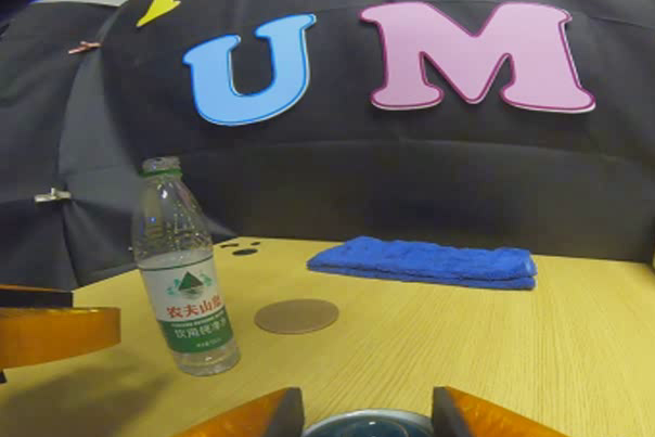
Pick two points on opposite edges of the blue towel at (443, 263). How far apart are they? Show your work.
Physical span ≈ 36.7 cm
Endpoints: (317, 254), (535, 270)
Span in the image = √((535 − 317)² + (270 − 254)²) = 219 px
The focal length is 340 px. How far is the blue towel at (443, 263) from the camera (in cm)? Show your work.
Distance from the camera = focal length × physical span / span in the image = 340 × 36.7 / 219 = 57.0 cm
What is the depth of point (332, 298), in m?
0.477
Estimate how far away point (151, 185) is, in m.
0.227
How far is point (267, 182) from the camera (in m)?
0.709
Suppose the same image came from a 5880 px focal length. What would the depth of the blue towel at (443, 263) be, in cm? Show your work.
Distance from the camera = focal length × physical span / span in the image = 5880 × 36.7 / 219 = 985.4 cm
